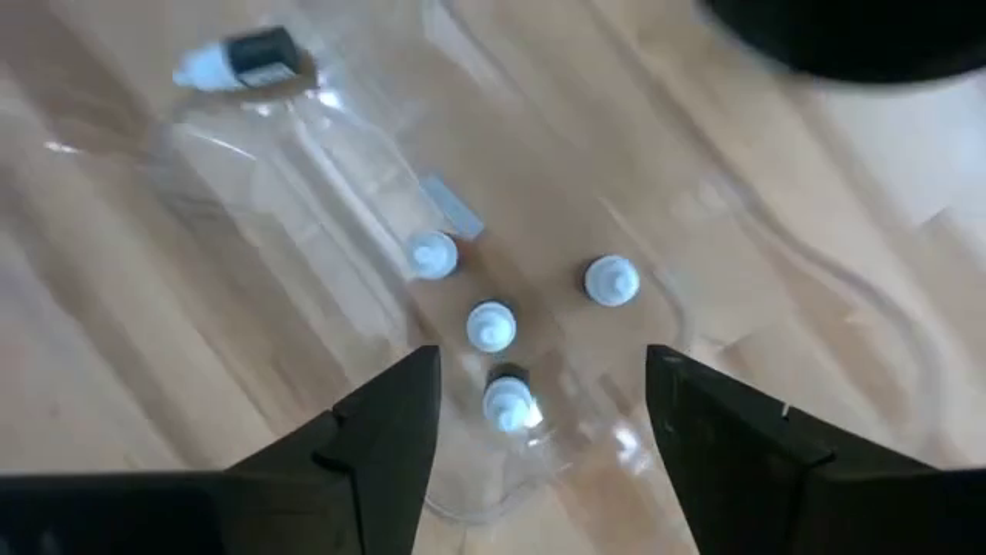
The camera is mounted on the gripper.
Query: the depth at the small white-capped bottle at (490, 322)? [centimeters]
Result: 17.3
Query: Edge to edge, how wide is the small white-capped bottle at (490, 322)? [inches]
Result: 0.7
